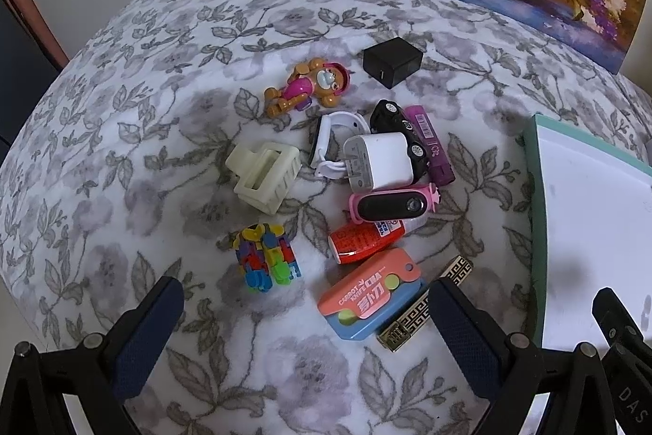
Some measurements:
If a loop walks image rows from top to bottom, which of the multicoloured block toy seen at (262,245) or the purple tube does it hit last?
the multicoloured block toy
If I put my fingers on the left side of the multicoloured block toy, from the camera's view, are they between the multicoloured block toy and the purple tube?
no
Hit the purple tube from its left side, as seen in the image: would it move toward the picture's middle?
no
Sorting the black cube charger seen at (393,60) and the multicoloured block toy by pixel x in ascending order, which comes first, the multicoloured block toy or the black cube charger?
the multicoloured block toy
